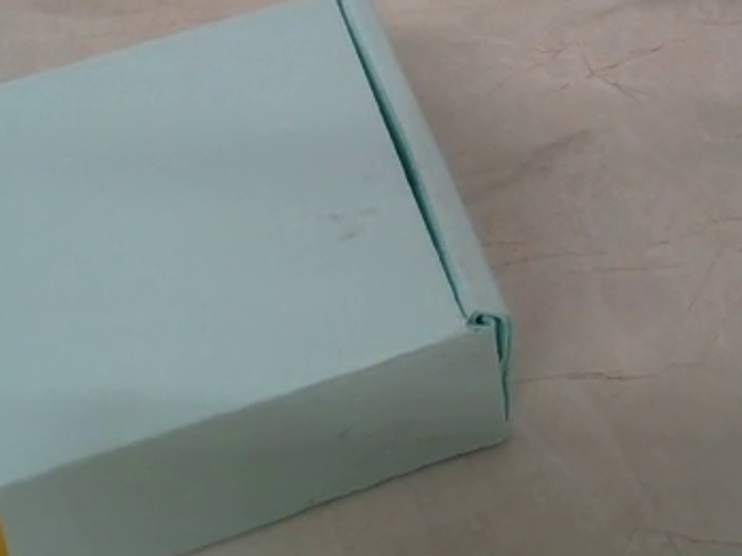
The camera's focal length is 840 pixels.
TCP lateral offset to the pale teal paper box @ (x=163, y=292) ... 4.6 centimetres left.
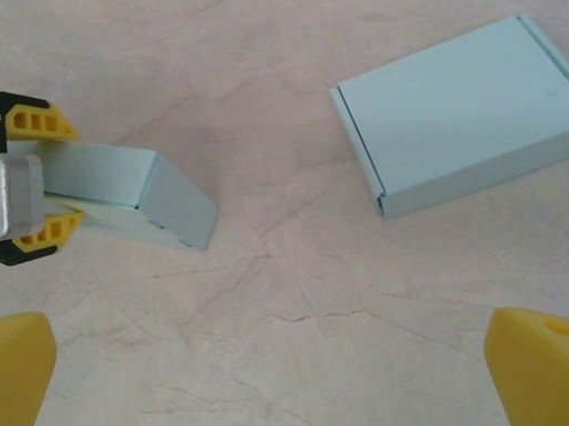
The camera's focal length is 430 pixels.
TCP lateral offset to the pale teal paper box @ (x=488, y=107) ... 15.3 centimetres right.
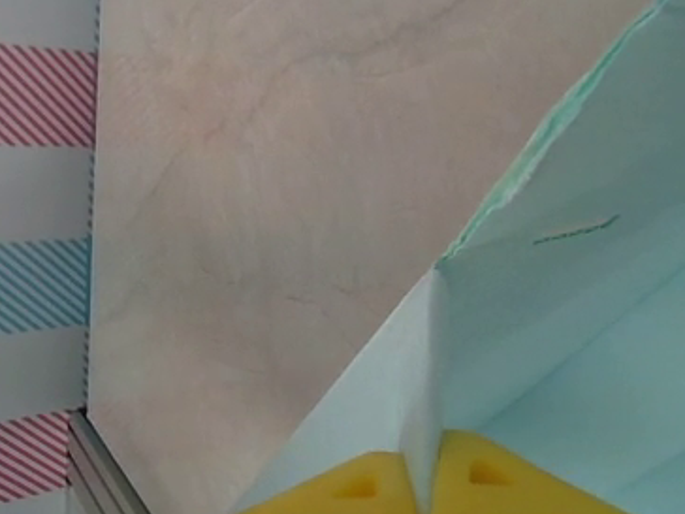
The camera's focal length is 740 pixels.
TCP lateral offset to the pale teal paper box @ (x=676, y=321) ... 6.8 centimetres right.
